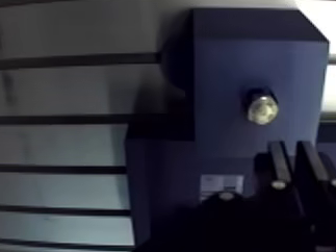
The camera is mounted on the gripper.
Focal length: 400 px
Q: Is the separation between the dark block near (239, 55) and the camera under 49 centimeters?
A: yes
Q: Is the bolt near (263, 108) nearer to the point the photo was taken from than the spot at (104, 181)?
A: yes
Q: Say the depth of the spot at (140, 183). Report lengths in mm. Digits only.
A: 305
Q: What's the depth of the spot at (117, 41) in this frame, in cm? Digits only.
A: 28.0
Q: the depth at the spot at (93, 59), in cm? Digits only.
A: 29.4
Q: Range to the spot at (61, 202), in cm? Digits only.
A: 36.2
